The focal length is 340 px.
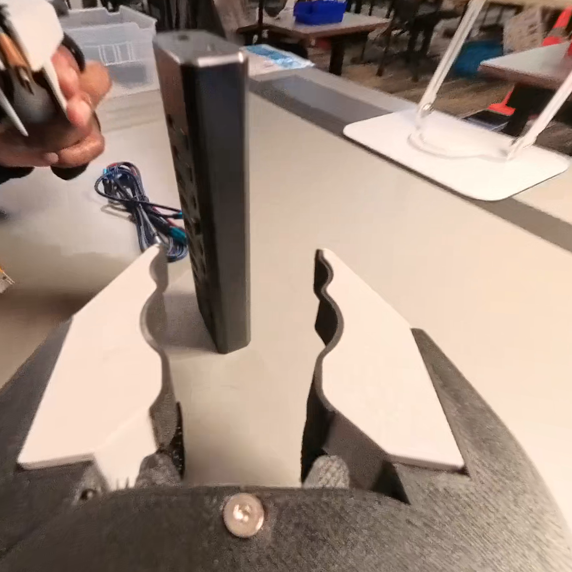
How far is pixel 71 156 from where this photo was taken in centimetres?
23.7

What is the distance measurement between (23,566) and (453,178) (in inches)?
17.38

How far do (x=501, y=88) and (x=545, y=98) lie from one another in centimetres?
271.3

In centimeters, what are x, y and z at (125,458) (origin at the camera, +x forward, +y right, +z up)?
(6.3, -3.2, -3.3)

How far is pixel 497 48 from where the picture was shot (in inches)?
143.53

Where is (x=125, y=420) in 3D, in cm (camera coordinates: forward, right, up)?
(6.4, -3.3, -2.7)

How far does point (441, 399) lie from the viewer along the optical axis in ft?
0.261

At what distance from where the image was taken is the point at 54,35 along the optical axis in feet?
0.510

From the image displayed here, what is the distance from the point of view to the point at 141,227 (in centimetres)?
29.6

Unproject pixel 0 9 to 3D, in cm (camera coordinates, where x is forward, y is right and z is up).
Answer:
(16.0, -15.4, 14.9)

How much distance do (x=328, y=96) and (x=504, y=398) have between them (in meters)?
0.549

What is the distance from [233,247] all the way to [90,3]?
191.70 inches

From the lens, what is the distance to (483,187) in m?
0.386

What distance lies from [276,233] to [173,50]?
207mm

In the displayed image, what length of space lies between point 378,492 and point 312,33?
8.384 ft

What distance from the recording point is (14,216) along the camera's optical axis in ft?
1.002

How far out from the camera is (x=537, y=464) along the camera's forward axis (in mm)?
193

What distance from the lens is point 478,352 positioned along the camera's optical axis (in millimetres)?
239
